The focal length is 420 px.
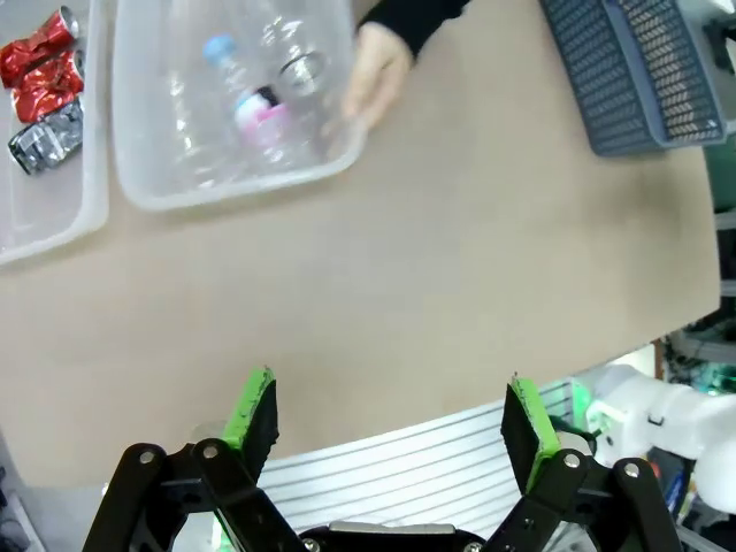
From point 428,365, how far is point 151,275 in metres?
0.330

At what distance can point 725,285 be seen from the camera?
1.288 m

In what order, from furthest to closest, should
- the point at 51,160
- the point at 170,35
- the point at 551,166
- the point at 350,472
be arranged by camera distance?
the point at 350,472, the point at 551,166, the point at 170,35, the point at 51,160

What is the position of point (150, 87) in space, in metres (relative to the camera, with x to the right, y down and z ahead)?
(-0.252, -0.224, 0.400)

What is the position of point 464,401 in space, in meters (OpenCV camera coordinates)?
(0.118, 0.147, 0.490)

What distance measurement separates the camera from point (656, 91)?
21.30 inches

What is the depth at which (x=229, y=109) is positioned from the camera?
421 millimetres

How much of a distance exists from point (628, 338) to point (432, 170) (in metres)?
0.395

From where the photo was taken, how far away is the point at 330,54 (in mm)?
439

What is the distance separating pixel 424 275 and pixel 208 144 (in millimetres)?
285

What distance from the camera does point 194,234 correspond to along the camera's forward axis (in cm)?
41.9

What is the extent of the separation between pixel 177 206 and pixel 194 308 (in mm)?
111

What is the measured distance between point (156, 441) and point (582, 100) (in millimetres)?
704

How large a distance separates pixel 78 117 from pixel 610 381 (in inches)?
35.27

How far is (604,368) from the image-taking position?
0.693 m

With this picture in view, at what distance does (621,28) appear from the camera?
1.744 feet

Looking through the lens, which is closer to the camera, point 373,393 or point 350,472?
point 373,393

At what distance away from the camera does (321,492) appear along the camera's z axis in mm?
600

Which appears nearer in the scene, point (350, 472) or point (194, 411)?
point (194, 411)

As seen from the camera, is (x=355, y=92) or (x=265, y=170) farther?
(x=265, y=170)

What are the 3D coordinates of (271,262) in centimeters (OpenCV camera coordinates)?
(-10.3, -2.1, 43.8)

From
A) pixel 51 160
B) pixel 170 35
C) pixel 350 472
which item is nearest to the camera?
pixel 51 160

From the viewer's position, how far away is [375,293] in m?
0.463
